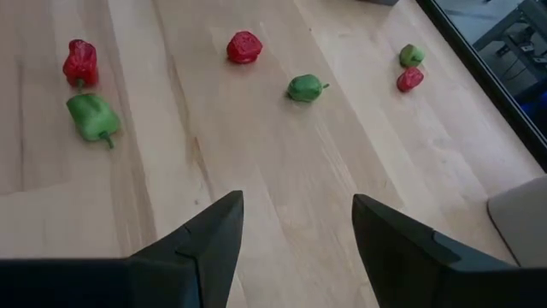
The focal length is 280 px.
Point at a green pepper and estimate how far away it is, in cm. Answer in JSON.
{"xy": [96, 119], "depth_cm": 19.8}
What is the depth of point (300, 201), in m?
0.25
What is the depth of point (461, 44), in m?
0.49
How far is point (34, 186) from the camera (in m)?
0.18
